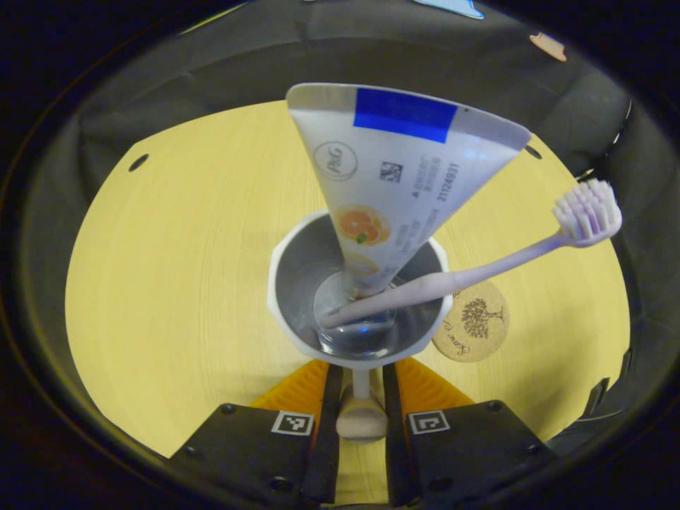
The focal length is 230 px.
Of the white toothpaste tube @ (397,177) and the round cork coaster @ (475,326), which is a longer way from the camera?
A. the round cork coaster
B. the white toothpaste tube
A
Of the spot at (297,262) and the yellow wooden desk @ (192,270), which is a longer way from the camera?
A. the spot at (297,262)
B. the yellow wooden desk @ (192,270)
B
Of the spot at (339,412) and the spot at (506,326), which is a longer way from the camera?
A. the spot at (339,412)
B. the spot at (506,326)
B
Of the spot at (533,185) and the spot at (276,261), which is a longer way from the camera?
A. the spot at (276,261)
B. the spot at (533,185)
B
Of the spot at (482,248) and the spot at (288,308), which is a longer way from the camera?
A. the spot at (482,248)
B. the spot at (288,308)
A
What's the spatial distance between the yellow wooden desk @ (192,270) and the white toothpaste tube @ (397,177)?
A. 25 cm
B. 15 cm
C. 68 cm
D. 41 cm
A
Estimate the real-world distance between the round cork coaster @ (475,326) and the spot at (339,412).
A. 18 cm
B. 34 cm
C. 9 cm
D. 5 cm
A
